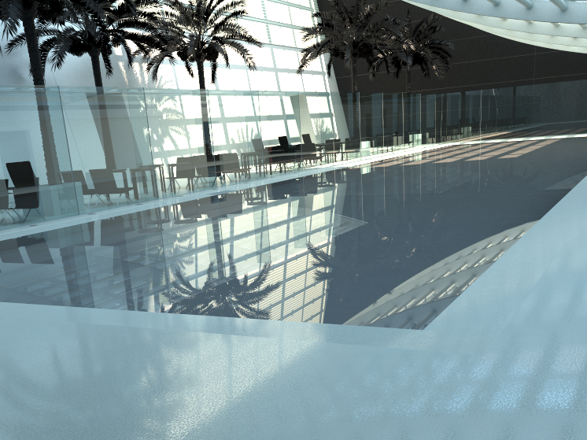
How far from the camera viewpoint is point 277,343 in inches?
185

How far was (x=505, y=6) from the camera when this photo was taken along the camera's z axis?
74.0ft

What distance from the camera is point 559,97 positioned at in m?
38.5

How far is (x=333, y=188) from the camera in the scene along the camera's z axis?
1760 cm

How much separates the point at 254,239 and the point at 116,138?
7696 millimetres

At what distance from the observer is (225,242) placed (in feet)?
32.5

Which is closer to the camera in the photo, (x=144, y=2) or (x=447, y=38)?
(x=144, y=2)

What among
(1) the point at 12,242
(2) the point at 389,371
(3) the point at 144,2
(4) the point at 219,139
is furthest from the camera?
(3) the point at 144,2

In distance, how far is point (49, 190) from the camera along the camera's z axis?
14.5 metres

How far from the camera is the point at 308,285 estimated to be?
672 cm

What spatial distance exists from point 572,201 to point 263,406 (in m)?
9.32

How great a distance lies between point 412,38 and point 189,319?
36.6m

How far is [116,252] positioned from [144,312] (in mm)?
3930

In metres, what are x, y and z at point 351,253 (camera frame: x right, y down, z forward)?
(0.69, 0.40, 8.29)

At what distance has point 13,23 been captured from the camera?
14115 mm

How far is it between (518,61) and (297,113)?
20221 millimetres

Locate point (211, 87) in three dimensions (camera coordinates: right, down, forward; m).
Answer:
(-3.70, -5.75, 32.41)

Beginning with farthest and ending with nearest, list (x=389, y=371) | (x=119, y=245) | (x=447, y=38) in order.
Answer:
(x=447, y=38), (x=119, y=245), (x=389, y=371)

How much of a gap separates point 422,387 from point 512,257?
3.97m

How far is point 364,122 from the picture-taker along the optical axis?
101 ft

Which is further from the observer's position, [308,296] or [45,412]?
[308,296]

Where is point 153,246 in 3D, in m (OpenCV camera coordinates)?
(-2.04, 0.38, 10.04)
